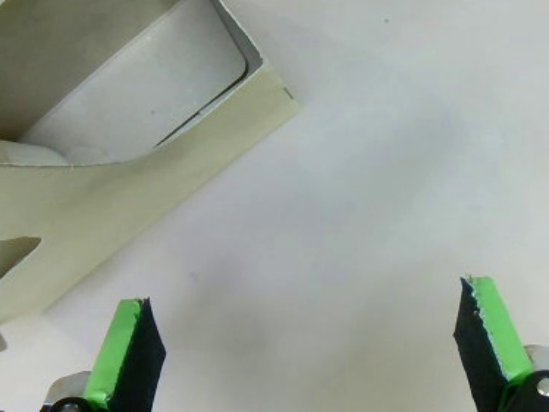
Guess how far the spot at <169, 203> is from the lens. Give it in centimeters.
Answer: I'd say 24.1 centimeters.
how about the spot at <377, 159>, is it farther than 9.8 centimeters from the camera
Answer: Yes
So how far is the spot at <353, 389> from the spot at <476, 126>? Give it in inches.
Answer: Just about 5.3 inches.
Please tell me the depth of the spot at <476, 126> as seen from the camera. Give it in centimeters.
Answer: About 22.8 centimeters from the camera.
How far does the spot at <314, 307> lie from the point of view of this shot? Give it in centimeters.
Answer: Maybe 24.3 centimeters.
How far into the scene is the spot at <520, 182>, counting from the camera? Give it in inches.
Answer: The spot at <520, 182> sits about 8.9 inches away.
